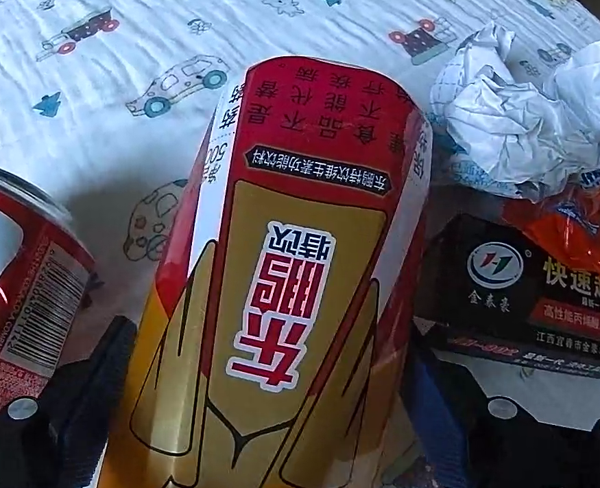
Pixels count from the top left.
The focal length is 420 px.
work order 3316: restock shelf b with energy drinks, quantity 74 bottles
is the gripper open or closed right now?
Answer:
open, with the fingers spread apart
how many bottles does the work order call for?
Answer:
74 bottles
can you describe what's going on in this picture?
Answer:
a gold and red drink container with chinese writing is upside down in the view, between two dark gripper fingers. around it are part of a red can with a barcode, a black box with chinese text, and some crumpled white paper. everything sits on a white cloth printed with little cars and trees.
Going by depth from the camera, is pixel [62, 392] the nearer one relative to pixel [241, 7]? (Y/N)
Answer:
Y
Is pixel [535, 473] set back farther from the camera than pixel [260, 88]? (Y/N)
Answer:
N
